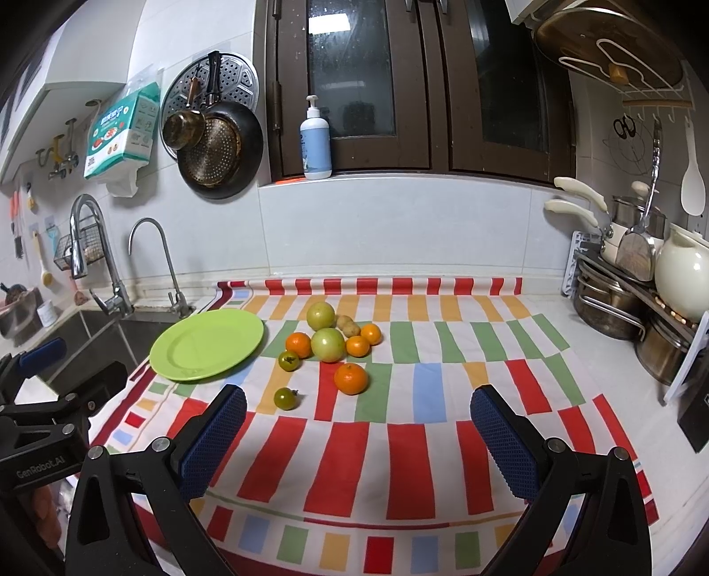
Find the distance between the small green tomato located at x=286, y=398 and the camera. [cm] 30.5 centimeters
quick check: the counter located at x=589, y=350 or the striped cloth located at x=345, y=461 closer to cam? The striped cloth
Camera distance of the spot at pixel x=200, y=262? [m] 0.614 meters
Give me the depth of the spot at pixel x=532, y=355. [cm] 36.6 centimeters
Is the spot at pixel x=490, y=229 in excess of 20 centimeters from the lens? Yes
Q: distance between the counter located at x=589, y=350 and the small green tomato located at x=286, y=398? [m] 0.512 meters
